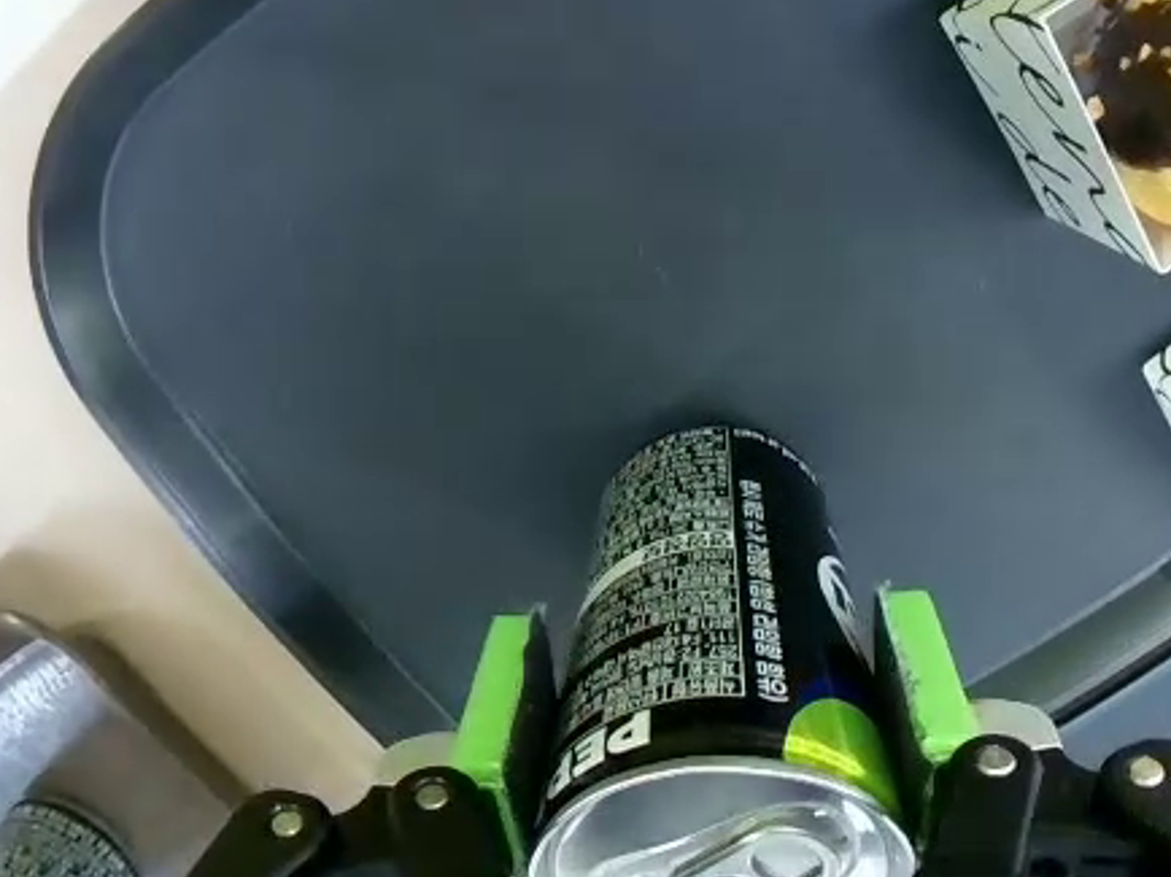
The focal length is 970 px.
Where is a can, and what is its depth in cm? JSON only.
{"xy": [724, 840], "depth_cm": 10.4}
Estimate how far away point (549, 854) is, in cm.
10.2
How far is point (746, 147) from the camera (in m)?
0.197
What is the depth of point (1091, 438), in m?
0.230
